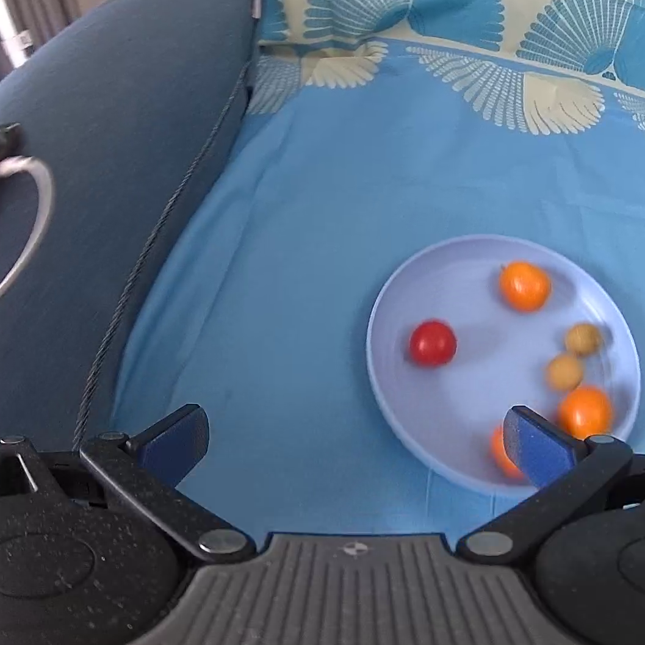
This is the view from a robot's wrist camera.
[request] For someone standing behind the camera and looking the same way, is the red fruit near (431, 342) to their left or right?
[reply] right
[request] If every pixel's x were replaced by width minus x, which side would the red fruit near (431, 342) land on, left or right?
[reply] left
